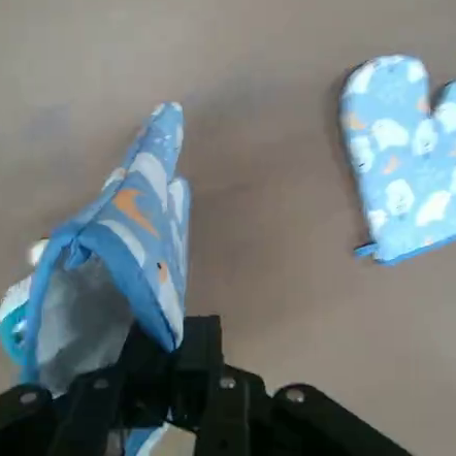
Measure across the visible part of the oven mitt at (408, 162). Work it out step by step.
True size ≈ 25.3 cm
Opposite edges: (408, 57), (408, 257)
Apparent size = 257 − 57 = 200 px
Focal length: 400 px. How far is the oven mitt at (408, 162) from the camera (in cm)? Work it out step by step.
Depth = focal length × true size ÷ apparent size = 400 × 25.3 ÷ 200 = 50.6 cm
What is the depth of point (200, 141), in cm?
45.8
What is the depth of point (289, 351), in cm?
56.7
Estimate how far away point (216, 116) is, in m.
0.45
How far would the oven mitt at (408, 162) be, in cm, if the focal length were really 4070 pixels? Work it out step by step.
Depth = focal length × true size ÷ apparent size = 4070 × 25.3 ÷ 200 = 514.9 cm
